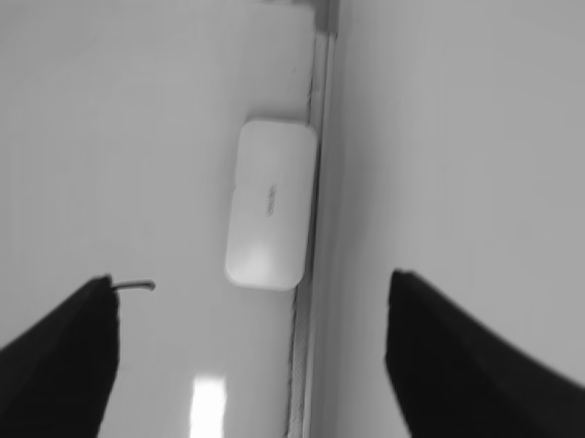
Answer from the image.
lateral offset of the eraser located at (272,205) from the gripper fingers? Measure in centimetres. right: 2.2
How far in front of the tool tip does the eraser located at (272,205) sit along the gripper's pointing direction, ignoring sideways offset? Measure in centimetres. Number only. 27.3
